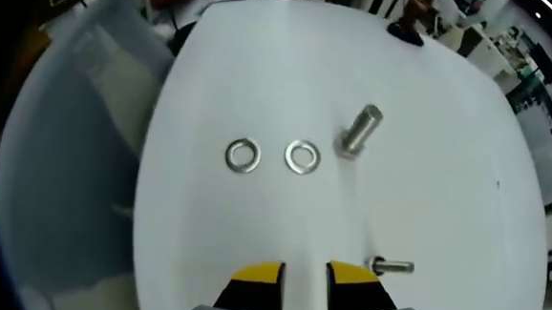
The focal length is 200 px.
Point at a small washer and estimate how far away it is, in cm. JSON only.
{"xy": [302, 143], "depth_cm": 20.6}
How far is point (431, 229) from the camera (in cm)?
19.8
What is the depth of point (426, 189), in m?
0.215
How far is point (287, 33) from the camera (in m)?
0.278
